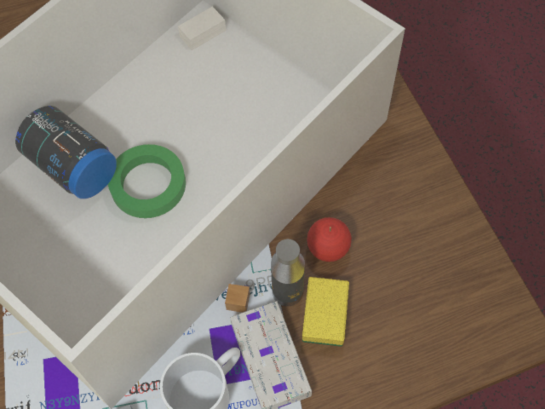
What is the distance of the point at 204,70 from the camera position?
129.8 centimetres

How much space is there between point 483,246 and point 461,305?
9.9cm

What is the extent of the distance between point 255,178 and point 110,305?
1.026 feet

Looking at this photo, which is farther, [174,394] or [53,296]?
[53,296]

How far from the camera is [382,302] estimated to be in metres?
1.113

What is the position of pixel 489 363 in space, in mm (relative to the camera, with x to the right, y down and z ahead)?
(293, 215, 1070)

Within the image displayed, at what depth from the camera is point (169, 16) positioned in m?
1.319

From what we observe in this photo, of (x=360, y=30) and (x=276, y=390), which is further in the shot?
(x=360, y=30)

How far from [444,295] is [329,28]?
41.9cm

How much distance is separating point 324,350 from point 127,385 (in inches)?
10.57

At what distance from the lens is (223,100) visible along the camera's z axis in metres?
1.270

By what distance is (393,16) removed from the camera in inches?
83.68

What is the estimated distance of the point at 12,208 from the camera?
1187 millimetres

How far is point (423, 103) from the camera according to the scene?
1995mm

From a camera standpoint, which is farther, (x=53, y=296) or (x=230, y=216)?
(x=53, y=296)

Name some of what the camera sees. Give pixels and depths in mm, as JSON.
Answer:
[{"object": "block", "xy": [202, 28], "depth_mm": 1304}]

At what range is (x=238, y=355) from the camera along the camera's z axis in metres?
1.038

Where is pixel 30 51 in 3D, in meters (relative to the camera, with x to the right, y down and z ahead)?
(-0.337, -0.213, 1.102)
